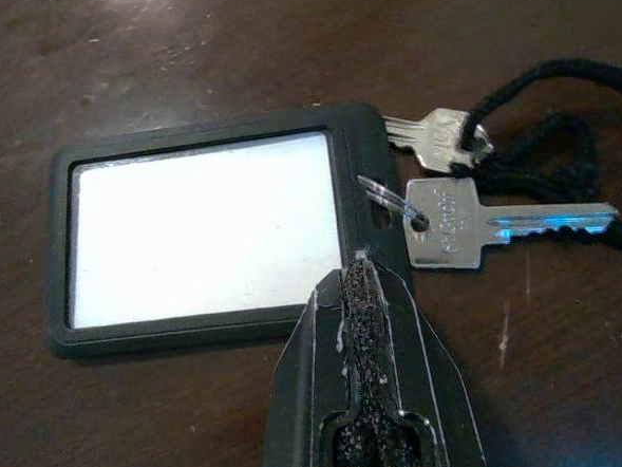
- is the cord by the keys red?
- No, the cord is black.
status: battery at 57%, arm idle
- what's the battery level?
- 57%
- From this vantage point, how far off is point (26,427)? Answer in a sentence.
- I'd say 11.6 centimetres.
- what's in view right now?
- A black-framed card holder with a blank white face, two metal keys and a black cord lie on a dark brown surface, with a dark gripper tip in front.
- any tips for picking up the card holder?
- Grip it by the frame edge and lift slowly, since a key is attached by a ring and may swing or drag.
